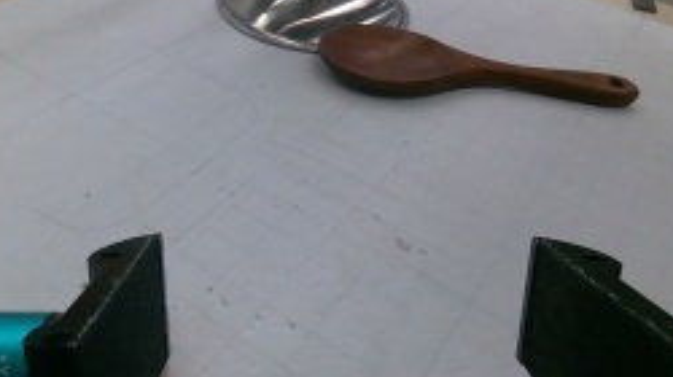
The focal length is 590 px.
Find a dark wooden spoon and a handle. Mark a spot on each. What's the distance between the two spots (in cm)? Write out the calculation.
Dark wooden spoon: pixel (397, 63), depth: about 38.0 cm
Handle: pixel (598, 90), depth: about 38.2 cm
Gap across the image: about 13.4 cm
Depth gap = 38.2 - 38.0 = 0.2 cm
Total distance = sqrt(gap across the image^2 + depth gap^2) = sqrt(13.4^2 + 0.2^2) = 13.4 cm
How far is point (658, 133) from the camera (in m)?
0.376
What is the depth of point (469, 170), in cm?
32.9
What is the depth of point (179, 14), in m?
0.425
